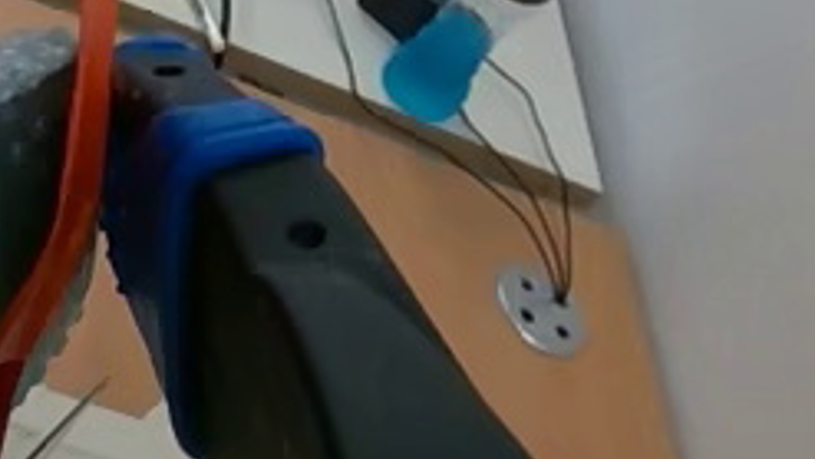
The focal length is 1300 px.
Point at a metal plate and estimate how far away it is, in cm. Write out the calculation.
Pixel: (552, 328)
Endpoints: (499, 286), (584, 342)
Apparent span = √((584 - 499)² + (342 - 286)²) = 102 px
True span ≈ 7.3 cm
Distance from the camera = focal length · true span / apparent span = 1300 · 7.3 / 102 = 93.0 cm
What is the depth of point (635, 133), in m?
1.065
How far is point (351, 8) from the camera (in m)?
1.057
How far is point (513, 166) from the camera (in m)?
1.020
